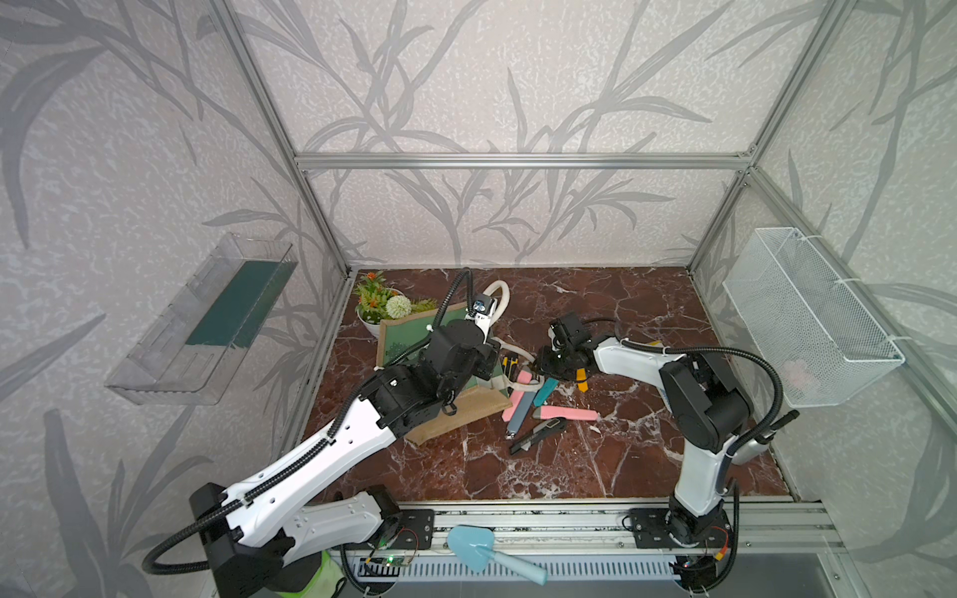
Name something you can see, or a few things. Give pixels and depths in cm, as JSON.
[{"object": "black utility knife", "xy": [543, 430], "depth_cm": 87.1}]
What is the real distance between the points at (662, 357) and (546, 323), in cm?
53.1
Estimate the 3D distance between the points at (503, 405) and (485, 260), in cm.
57.4
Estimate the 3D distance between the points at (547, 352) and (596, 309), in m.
0.32
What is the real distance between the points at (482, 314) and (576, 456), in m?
0.47
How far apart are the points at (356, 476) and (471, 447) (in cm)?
26.5
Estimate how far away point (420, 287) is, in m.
1.19
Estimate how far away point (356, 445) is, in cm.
43.7
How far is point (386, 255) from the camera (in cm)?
123.9
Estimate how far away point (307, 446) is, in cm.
43.3
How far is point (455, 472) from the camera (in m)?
0.82
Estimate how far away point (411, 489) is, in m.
0.80
